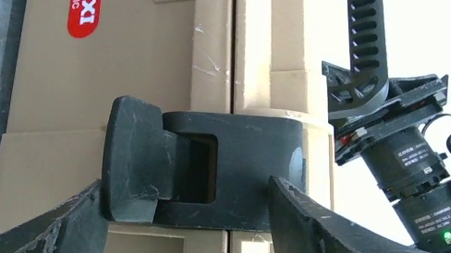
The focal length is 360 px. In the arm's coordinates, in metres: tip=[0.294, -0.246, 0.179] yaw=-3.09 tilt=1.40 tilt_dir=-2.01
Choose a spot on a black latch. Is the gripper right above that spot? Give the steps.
Black latch: pixel (202, 164)
Spot straight below the gripper: (163, 190)
Offset right in the image ≈ 0.015 m
Offset up in the image ≈ 0.012 m
Image right, in the arm's axes = (cos(yaw), sin(yaw)) = (cos(-3.09), sin(-3.09)) = (-0.999, -0.052)
Image up, in the arm's axes = (-sin(yaw), cos(yaw)) = (0.052, -0.999)
Move = offset right × image right + offset up × image up = 0.015 × (-0.999, -0.052) + 0.012 × (0.052, -0.999) = (-0.014, -0.013) m
New position = tip + move = (0.294, -0.246) + (-0.014, -0.013) = (0.280, -0.259) m
Distance to move = √((-0.014)² + (-0.013)²) = 0.019 m
Lined up (within 0.02 m)? 0.019 < 0.02, so yes
